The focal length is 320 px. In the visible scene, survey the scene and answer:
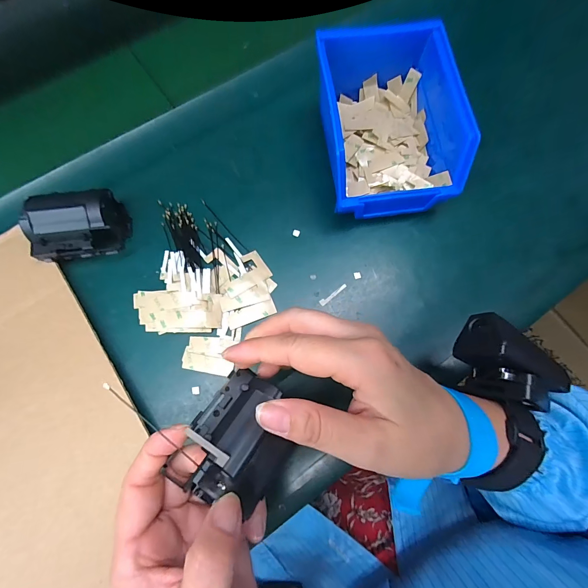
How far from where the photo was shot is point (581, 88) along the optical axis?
0.347 m

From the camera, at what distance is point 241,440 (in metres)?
0.170

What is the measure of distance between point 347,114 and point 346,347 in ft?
0.841

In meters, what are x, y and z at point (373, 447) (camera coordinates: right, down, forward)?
(0.035, 0.068, 0.140)

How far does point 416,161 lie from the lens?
0.947 ft

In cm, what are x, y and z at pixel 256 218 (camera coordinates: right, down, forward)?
(-3.5, -7.0, 29.6)

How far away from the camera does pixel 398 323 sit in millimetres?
277

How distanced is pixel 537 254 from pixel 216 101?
341mm

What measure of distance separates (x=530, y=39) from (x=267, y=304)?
0.449m

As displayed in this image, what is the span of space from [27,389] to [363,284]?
283 millimetres

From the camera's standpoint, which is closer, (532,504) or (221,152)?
(532,504)

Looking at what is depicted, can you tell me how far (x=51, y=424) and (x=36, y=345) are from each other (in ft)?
0.203

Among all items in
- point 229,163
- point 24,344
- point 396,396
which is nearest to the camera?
point 396,396

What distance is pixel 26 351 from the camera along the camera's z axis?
0.248 m

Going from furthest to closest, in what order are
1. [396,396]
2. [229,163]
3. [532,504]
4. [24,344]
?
[229,163]
[24,344]
[532,504]
[396,396]

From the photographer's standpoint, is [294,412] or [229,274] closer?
[294,412]

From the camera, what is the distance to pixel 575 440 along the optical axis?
190 mm

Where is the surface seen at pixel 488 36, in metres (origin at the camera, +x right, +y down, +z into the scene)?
(0.227, -0.300, 0.370)

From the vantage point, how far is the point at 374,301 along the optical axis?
279 mm

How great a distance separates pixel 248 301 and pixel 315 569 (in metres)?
0.248

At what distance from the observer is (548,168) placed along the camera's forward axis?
1.053 ft

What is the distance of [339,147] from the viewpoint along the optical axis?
234 mm

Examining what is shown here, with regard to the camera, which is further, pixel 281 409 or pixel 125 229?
pixel 125 229
